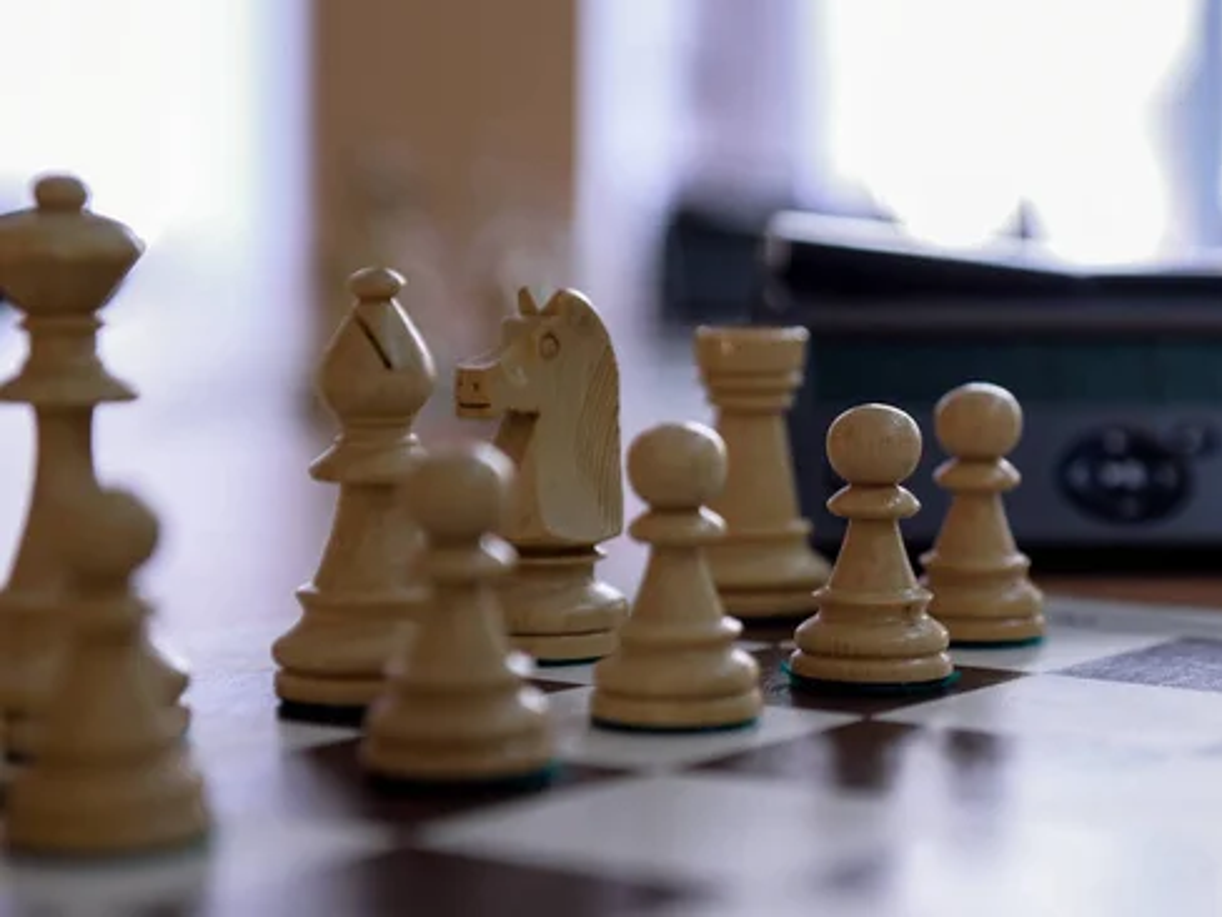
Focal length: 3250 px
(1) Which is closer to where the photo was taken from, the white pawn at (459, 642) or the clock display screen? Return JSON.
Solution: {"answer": "white pawn"}
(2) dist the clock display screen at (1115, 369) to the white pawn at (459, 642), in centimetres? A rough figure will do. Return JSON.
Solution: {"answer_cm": 30}
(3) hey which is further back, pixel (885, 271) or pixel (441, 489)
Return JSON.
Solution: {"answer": "pixel (885, 271)"}
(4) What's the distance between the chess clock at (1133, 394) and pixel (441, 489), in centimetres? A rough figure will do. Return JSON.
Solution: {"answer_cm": 30}
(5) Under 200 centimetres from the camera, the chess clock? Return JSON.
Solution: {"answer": true}
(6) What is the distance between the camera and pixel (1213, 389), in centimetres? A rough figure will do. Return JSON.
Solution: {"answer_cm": 73}
